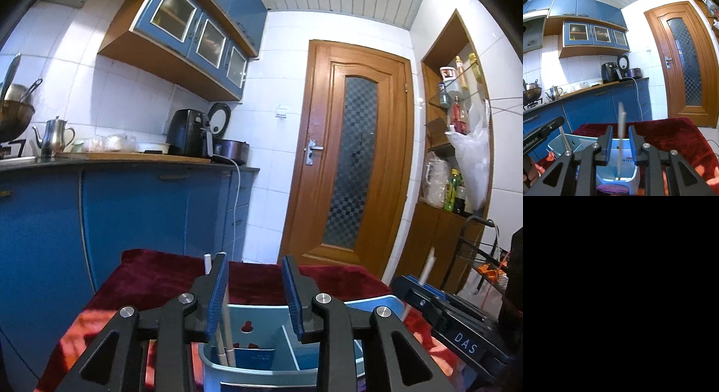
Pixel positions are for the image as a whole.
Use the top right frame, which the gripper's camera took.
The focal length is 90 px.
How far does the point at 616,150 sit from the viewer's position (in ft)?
0.473

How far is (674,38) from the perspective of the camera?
916 mm

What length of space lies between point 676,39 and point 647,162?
1.413 metres

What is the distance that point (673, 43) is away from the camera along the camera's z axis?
949 millimetres

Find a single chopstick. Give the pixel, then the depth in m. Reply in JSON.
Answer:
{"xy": [621, 129], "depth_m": 0.117}

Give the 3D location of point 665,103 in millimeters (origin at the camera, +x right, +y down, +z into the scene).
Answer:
(684, 72, 1314)

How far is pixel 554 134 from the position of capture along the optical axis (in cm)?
50.2

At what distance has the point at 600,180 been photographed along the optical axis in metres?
0.093

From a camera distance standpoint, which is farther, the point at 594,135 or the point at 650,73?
the point at 650,73

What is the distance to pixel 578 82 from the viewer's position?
45.07 inches

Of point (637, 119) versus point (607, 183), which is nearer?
point (607, 183)

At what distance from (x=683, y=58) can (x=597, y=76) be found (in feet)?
4.162

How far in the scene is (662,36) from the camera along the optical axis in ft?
3.321

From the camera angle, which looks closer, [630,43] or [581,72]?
[581,72]

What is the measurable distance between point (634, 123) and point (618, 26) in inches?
59.56

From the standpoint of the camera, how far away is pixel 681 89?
1066 mm

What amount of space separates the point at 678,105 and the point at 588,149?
1.379 m

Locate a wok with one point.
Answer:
(527, 94)

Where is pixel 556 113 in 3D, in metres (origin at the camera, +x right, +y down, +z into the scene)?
(-0.460, 0.101, 0.533)
